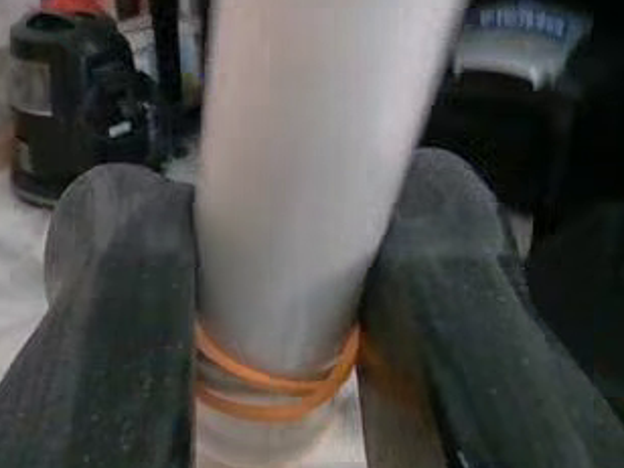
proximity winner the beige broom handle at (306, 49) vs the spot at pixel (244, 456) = The beige broom handle at (306, 49).
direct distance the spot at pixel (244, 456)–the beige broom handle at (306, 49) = 5 cm.
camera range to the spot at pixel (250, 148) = 7 cm.
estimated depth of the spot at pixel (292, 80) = 7 cm.
